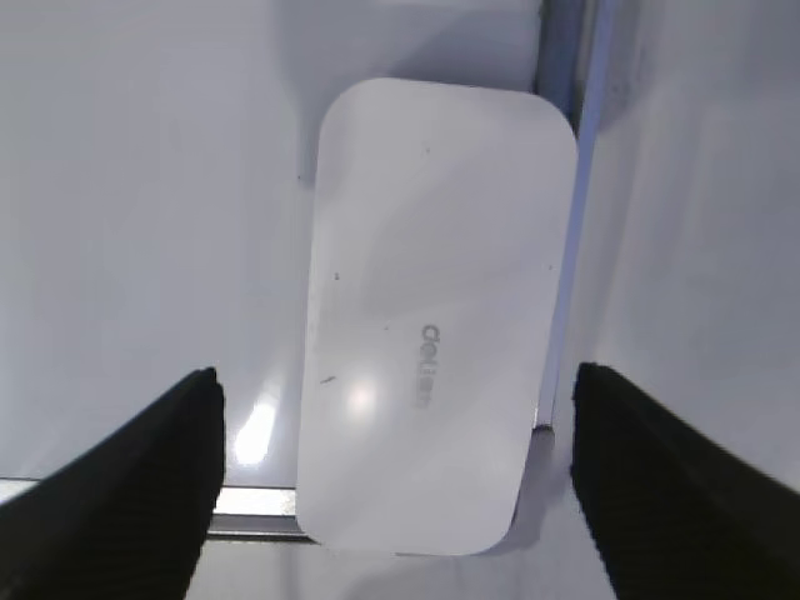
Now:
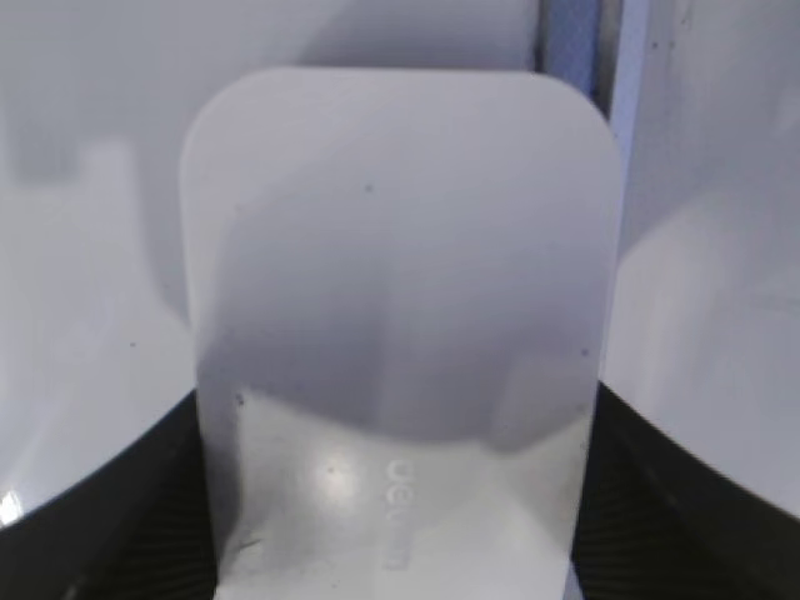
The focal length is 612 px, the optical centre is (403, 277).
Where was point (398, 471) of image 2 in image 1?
[425, 340]
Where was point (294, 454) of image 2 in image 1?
[360, 320]
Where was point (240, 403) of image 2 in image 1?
[336, 279]
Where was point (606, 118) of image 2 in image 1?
[575, 129]
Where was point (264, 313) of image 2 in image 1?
[353, 225]
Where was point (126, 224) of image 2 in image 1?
[255, 177]
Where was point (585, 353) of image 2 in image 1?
[551, 271]
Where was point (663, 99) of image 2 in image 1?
[621, 127]
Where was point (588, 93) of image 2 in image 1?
[565, 113]
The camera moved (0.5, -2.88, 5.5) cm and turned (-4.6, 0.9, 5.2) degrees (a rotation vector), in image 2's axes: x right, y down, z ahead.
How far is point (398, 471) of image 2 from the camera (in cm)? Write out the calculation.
In image 1: (425, 340)
Lens distortion: small
With the camera's turn undone = (425, 340) rotated by (4.6, -0.9, -5.2) degrees = (419, 289)
Shift in y = 289 − 471 = -182 px
Pixels from centre = 289 − 277 = 12 px
Depth = (focal length × move down − pixels from centre × move ahead) ÷ shift = (612 × (-2.88) − 12 × 5.5) ÷ (-182) = (-1762.56 − 66) ÷ (-182) = -1828.56 ÷ (-182) = 10.0 cm
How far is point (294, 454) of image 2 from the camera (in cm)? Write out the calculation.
In image 1: (360, 320)
Lens distortion: small
With the camera's turn undone = (360, 320) rotated by (4.6, -0.9, -5.2) degrees = (352, 275)
Shift in y = 275 − 454 = -179 px
Pixels from centre = 275 − 277 = -2 px
Depth = (focal length × move down − pixels from centre × move ahead) ÷ shift = (612 × (-2.88) − (-2) × 5.5) ÷ (-179) = (-1762.56 − (-11)) ÷ (-179) = -1751.56 ÷ (-179) = 9.8 cm
